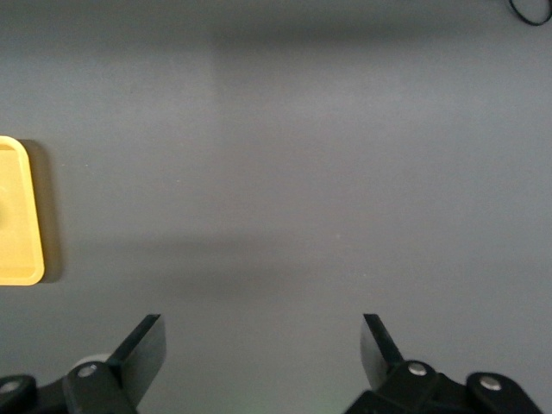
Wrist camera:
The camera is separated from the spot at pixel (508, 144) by five hundred thirty-six millimetres.
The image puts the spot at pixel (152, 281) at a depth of six hundred fifteen millimetres.
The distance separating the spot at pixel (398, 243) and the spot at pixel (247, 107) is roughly three hundred forty-six millimetres.
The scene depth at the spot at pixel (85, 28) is five hundred thirty-four millimetres.
